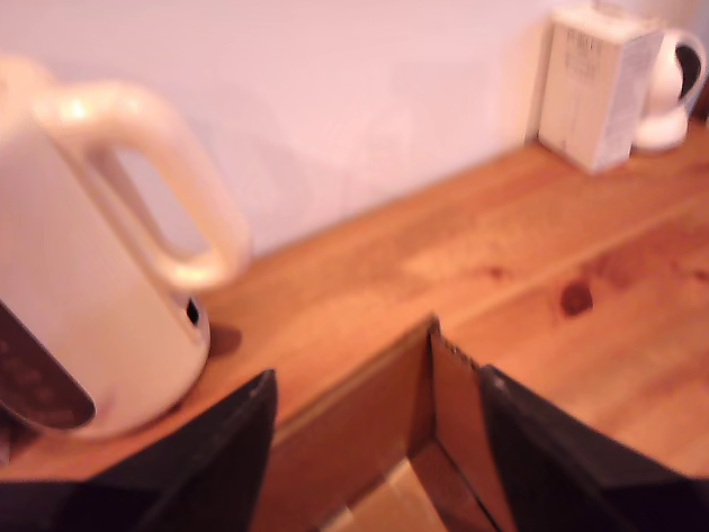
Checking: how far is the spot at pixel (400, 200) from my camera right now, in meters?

0.544

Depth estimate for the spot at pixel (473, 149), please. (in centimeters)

55.5

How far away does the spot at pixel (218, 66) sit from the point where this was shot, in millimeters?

375

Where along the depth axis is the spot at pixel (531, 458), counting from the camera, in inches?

3.7

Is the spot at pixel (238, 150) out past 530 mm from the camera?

nope

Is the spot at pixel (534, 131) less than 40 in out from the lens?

yep

